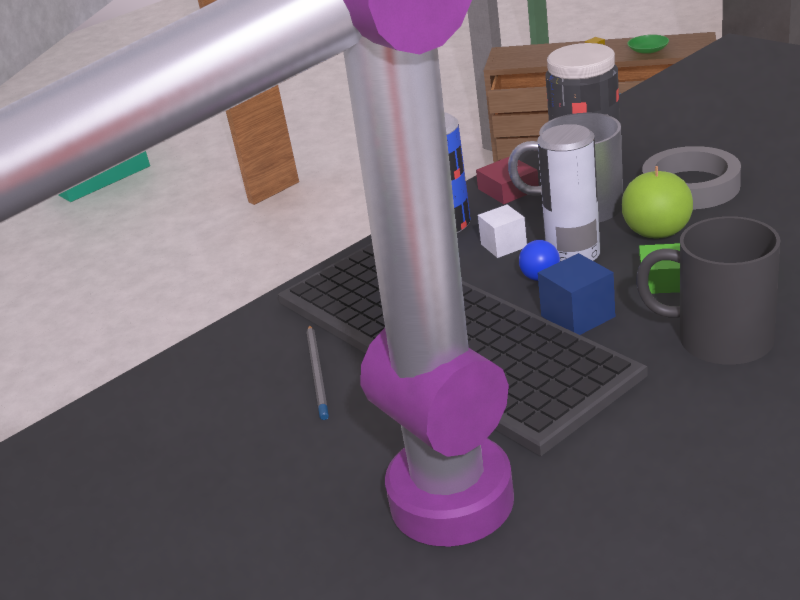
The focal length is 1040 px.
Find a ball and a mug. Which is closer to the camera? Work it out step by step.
Ball: at (537, 258), depth: about 99.7 cm
Mug: at (722, 292), depth: about 83.6 cm
Depths: 83.6 < 99.7
Closer to the camera: mug
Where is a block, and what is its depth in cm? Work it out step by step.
Pixel: (502, 231)
Edges: (494, 209), (510, 252)
Size in the image = sqrt((510 - 494)^2 + (252 - 209)^2) = 46 px
True size: about 4.8 cm
Distance = focal length * true size / size in the image = 1040 * 4.8 / 46 = 108.5 cm
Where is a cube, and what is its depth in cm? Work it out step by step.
Pixel: (577, 294)
Edges: (575, 254), (578, 333)
Size in the image = sqrt((578 - 575)^2 + (333 - 254)^2) = 79 px
True size: about 7.5 cm
Distance = focal length * true size / size in the image = 1040 * 7.5 / 79 = 98.7 cm
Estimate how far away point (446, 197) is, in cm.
63.1
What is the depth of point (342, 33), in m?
0.560
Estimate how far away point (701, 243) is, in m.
0.891
